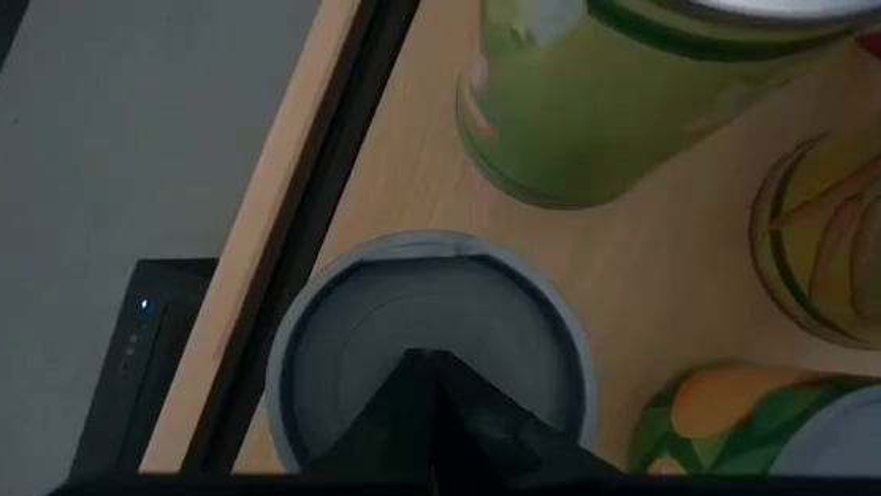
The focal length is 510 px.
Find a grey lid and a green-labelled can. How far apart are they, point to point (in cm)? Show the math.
Grey lid: pixel (428, 290), depth ≈ 11.1 cm
Green-labelled can: pixel (604, 80), depth ≈ 8.7 cm
Offset across the image ≈ 4.6 cm
Depth offset = 11.1 − 8.7 = 2.4 cm
Total distance = √(offset across the image² + depth offset²) = √(4.6² + 2.4²) = 5.2 cm
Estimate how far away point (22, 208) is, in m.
1.113
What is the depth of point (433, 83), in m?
0.158
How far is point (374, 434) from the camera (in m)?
0.068
